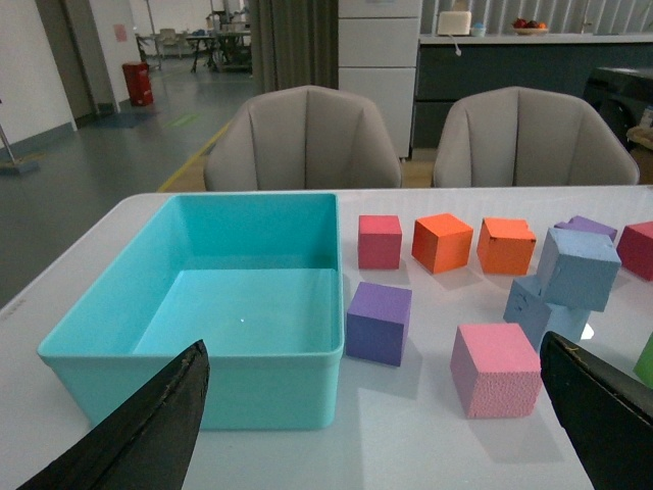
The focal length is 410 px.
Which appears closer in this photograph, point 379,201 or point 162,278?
point 162,278

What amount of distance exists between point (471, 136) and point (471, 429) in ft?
2.751

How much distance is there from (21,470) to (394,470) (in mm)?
312

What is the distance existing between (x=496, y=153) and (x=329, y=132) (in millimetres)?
432

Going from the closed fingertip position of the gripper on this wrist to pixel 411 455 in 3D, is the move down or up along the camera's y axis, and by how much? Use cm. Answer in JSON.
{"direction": "down", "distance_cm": 15.2}

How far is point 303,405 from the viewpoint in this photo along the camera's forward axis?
1.108 feet

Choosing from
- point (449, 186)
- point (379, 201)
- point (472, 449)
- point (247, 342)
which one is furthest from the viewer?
point (449, 186)

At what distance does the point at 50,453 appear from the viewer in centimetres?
35.3

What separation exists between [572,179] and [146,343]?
3.367ft

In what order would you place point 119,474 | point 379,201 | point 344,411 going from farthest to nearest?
point 379,201, point 344,411, point 119,474

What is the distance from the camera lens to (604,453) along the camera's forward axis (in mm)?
80

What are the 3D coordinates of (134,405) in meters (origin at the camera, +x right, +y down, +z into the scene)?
(-0.036, 0.029, 0.076)

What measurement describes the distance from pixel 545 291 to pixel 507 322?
0.080m

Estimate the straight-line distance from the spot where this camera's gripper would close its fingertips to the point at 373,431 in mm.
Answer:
300

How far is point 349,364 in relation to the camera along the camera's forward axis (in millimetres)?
433

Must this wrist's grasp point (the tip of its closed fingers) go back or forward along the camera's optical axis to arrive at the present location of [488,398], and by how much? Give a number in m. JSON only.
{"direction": "forward", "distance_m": 0.254}

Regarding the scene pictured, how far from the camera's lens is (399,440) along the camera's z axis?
356mm

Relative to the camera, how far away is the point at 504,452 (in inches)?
13.55

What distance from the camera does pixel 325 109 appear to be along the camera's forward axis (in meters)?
1.038

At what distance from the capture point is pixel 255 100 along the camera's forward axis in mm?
1049

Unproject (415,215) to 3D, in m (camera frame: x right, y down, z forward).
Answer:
(0.166, -0.065, 0.753)

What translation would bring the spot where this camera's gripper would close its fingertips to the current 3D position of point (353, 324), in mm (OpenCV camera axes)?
(19, 52, 308)

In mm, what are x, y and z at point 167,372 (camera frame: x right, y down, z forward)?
(-33, 25, 85)

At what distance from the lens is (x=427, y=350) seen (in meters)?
0.450

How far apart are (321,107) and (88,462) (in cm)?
105.6

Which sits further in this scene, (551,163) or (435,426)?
(551,163)

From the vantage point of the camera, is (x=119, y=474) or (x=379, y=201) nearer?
(x=119, y=474)
